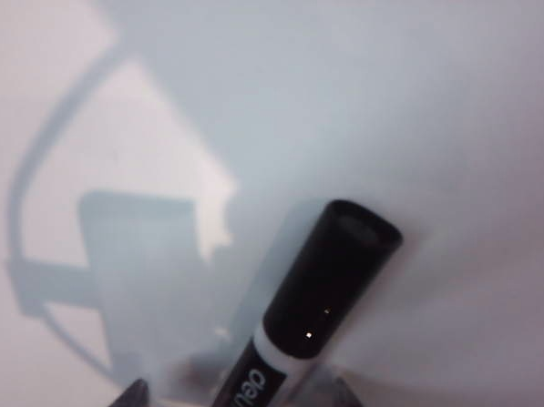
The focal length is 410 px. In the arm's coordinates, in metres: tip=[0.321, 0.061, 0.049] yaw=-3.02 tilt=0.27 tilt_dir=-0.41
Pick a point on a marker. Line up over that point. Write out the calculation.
Marker: pixel (351, 243)
Spot straight below the gripper: (254, 346)
Gap right in the image ≈ 0.023 m
Gap up in the image ≈ 0.038 m
Image right, in the arm's axes = (cos(yaw), sin(yaw)) = (cos(-3.02), sin(-3.02)) = (-0.993, -0.121)
Image up, in the arm's axes = (-sin(yaw), cos(yaw)) = (0.121, -0.993)
Move = gap right * image right + gap up * image up = 0.023 * (-0.993, -0.121) + 0.038 * (0.121, -0.993) = (-0.018, -0.041) m
New position = tip + move = (0.321, 0.061) + (-0.018, -0.041) = (0.303, 0.020) m
Length of the move = sqrt((-0.018)^2 + (-0.041)^2) = 0.045 m
Lined up to begin with (within 0.02 m)? 0.045 >= 0.02, so no
